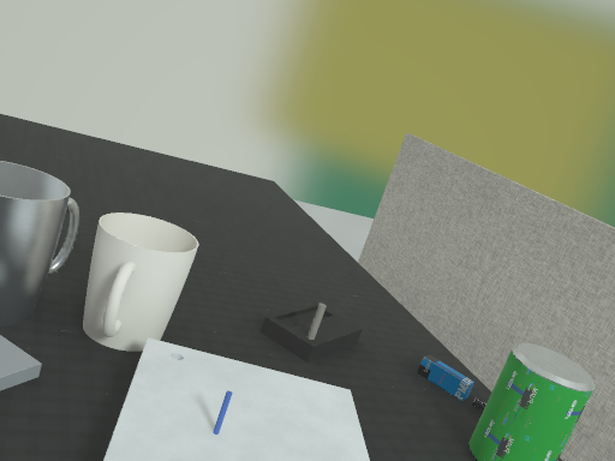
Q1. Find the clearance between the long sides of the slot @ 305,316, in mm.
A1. 24

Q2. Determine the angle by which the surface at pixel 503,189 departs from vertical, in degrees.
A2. 0

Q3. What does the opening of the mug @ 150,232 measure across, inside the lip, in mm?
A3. 86

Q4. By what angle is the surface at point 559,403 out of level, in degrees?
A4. 90

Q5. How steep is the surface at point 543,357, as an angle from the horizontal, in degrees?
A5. 0

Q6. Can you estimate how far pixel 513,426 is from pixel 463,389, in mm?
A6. 139

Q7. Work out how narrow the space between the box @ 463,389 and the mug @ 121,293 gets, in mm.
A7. 290

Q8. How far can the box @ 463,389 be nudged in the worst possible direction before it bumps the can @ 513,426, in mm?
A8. 67

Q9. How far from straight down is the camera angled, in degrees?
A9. 76

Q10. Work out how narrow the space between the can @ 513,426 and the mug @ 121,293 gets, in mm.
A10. 296

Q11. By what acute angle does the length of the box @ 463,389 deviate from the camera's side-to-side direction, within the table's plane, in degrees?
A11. 40

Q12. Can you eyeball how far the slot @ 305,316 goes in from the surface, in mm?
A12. 6

